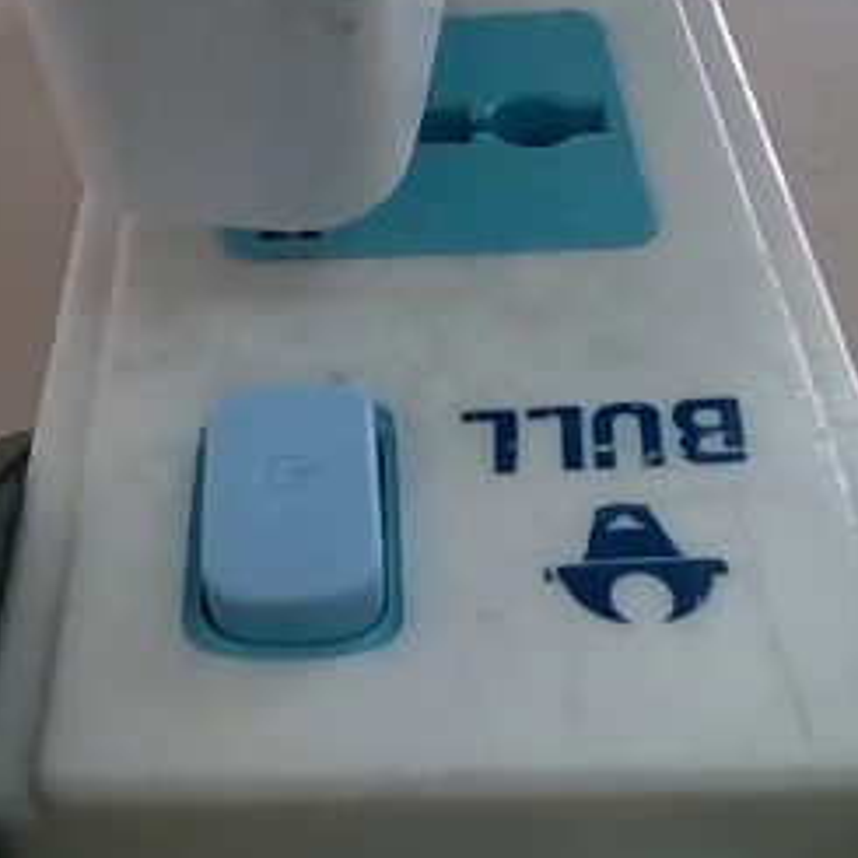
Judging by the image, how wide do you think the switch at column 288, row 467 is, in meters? Around 0.011 m
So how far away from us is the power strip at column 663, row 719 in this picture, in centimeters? Around 7.5 cm
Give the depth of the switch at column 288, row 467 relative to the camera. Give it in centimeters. Around 8.7 cm
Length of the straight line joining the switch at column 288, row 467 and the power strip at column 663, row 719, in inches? Around 1.1 in
